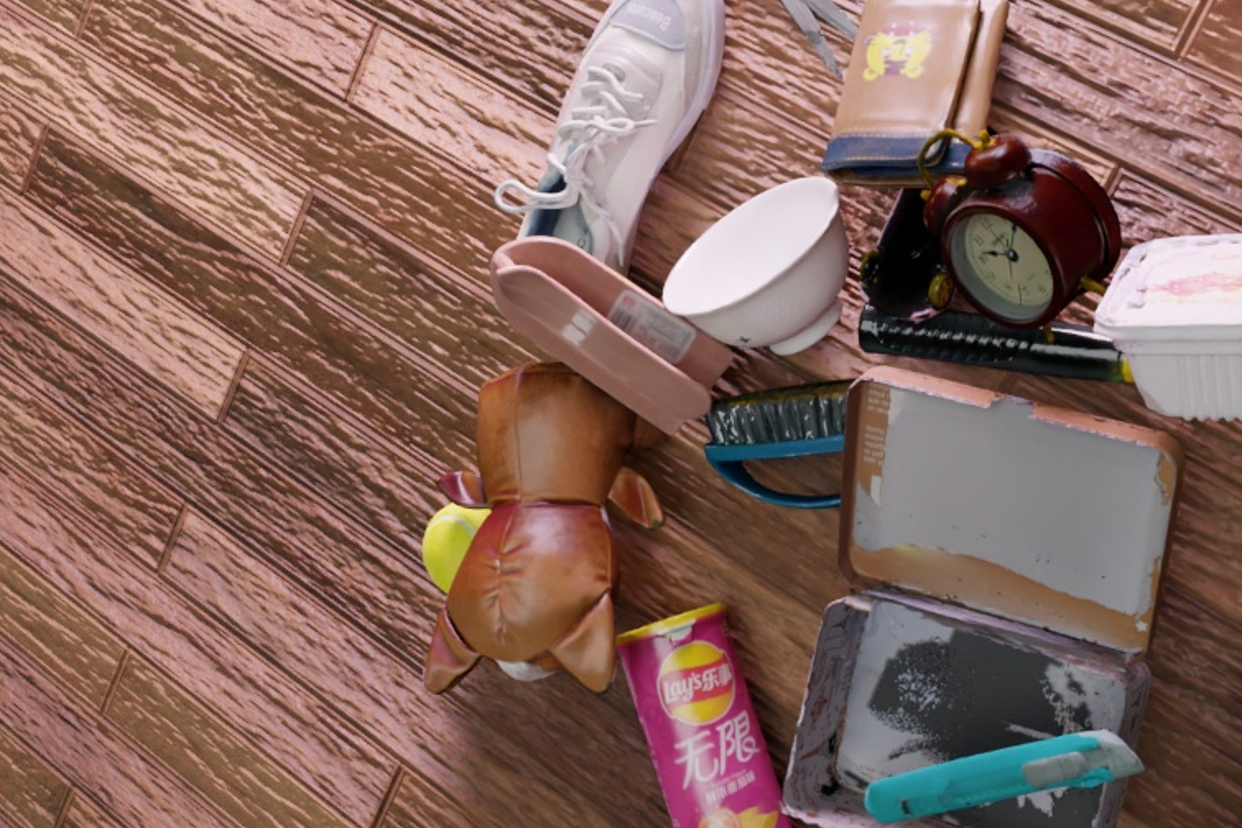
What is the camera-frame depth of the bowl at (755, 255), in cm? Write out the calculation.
Opposite edges: (665, 281), (845, 281)
Real size parallel to the image plane ≈ 10.3 cm
Size in the image = 845 - 665 = 180 px
Focal length ≈ 1510 px
Distance = focal length × real size / size in the image = 1510 × 10.3 / 180 = 86.4 cm
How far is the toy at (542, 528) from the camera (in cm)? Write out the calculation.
Opposite edges: (557, 362), (532, 679)
Real size parallel to the image plane ≈ 18.9 cm
Size in the image = √((557 - 532)² + (679 - 362)²) = 318 px
Distance = focal length × real size / size in the image = 1510 × 18.9 / 318 = 89.7 cm
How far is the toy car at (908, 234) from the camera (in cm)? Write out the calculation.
Opposite edges: (947, 129), (896, 319)
Real size parallel to the image plane ≈ 11.0 cm
Size in the image = √((947 - 896)² + (319 - 129)²) = 197 px
Distance = focal length × real size / size in the image = 1510 × 11.0 / 197 = 84.3 cm
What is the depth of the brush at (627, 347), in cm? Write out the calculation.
Opposite edges: (493, 255), (711, 402)
Real size parallel to the image plane ≈ 15.0 cm
Size in the image = √((711 - 493)² + (402 - 255)²) = 263 px
Distance = focal length × real size / size in the image = 1510 × 15.0 / 263 = 86.1 cm
